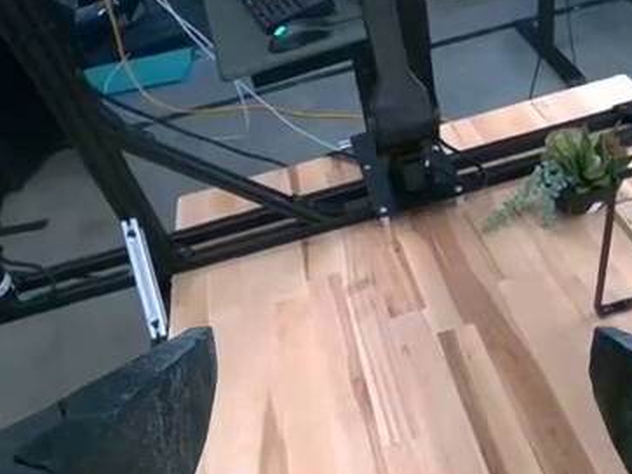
### Which one is more distant from the lens: the spot at pixel (230,135) or the spot at pixel (542,229)?
spot at pixel (230,135)

### How far is the spot at pixel (284,150) from me, looking through this camera? Report lengths in metres. Just the number.
2.54

### How far from the camera would you say the spot at pixel (453,103) is? Report lengths in metres. Just the number.
2.54

